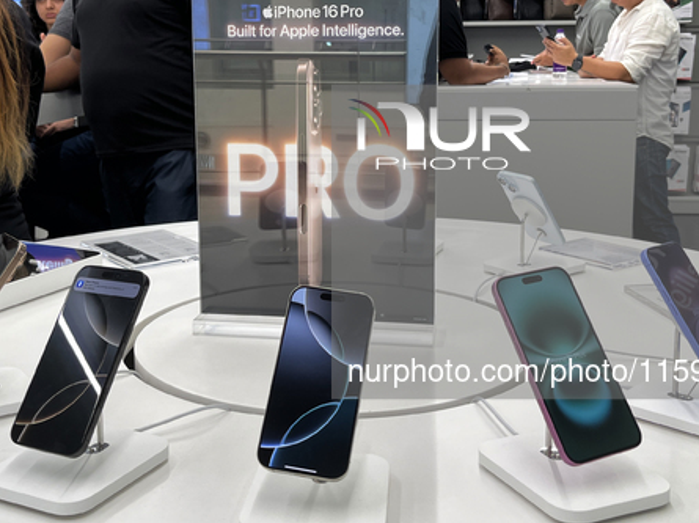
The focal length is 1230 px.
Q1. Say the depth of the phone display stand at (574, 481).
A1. ~87.5 cm.

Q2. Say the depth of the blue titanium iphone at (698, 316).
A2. ~98.5 cm.

